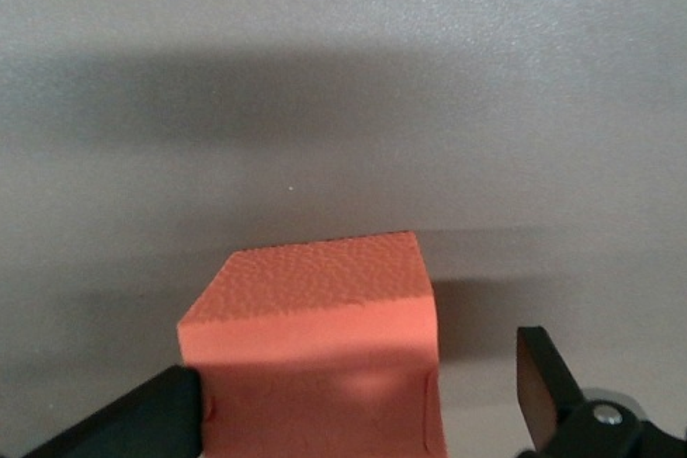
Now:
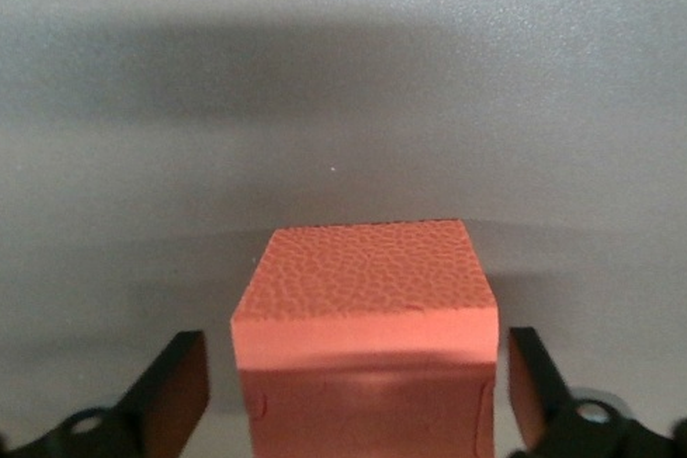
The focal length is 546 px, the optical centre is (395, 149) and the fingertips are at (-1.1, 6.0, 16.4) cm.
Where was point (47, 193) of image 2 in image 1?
[11, 224]
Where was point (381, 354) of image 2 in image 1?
[324, 350]
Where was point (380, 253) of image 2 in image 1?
[330, 262]
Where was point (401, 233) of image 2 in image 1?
[353, 245]
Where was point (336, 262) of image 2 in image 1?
[287, 272]
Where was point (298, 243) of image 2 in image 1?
[253, 260]
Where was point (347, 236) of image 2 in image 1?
[301, 251]
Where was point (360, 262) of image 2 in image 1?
[310, 270]
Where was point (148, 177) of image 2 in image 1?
[110, 204]
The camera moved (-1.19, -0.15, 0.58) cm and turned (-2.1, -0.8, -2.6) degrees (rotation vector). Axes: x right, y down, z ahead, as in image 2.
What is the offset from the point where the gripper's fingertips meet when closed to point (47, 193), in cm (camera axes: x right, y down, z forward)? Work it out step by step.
In image 1: (11, 224)
Lens distortion: small
With the camera's turn undone = (11, 224) rotated by (2.1, 0.8, 2.6) degrees = (21, 186)
Parallax in x = 21 - 47 = -26 px
Pixels from centre = 21 - 395 = -374 px
Depth = (focal length · move right - pixels from centre · move ahead) / parallax = (546 · (-1.19) - (-374) · 0.58) / (-26) = (-649.74 - (-216.92)) / (-26) = -432.82 / (-26) = 16.6 cm
Right of the camera ≈ -10.7 cm
Down from the camera ≈ 1.3 cm
From the fingertips = (right, down, depth) - fingertips = (-10.7, 1.3, 16.6) - (-1.1, 6.0, 16.4) = (-9.6, -4.7, 0.2) cm
Between the fingers? no
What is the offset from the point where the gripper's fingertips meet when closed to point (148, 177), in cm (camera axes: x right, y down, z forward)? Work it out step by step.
In image 1: (110, 204)
Lens distortion: small
With the camera's turn undone = (110, 204) rotated by (2.1, 0.8, 2.6) degrees = (119, 171)
Parallax in x = 119 - 148 = -29 px
Pixels from centre = 119 - 395 = -276 px
Depth = (focal length · move right - pixels from centre · move ahead) / parallax = (546 · (-1.19) - (-276) · 0.58) / (-29) = (-649.74 - (-160.08)) / (-29) = -489.66 / (-29) = 16.9 cm
Right of the camera = (x - centre x) · depth / focal length = (148 - 395) · 16.9 / 546 = -7.6 cm
Down from the camera = (y - centre y) · depth / focal length = (177 - 149) · 16.9 / 546 = 0.9 cm
From the fingertips = (right, down, depth) - fingertips = (-7.6, 0.9, 16.9) - (-1.1, 6.0, 16.4) = (-6.5, -5.1, 0.5) cm
Between the fingers? no
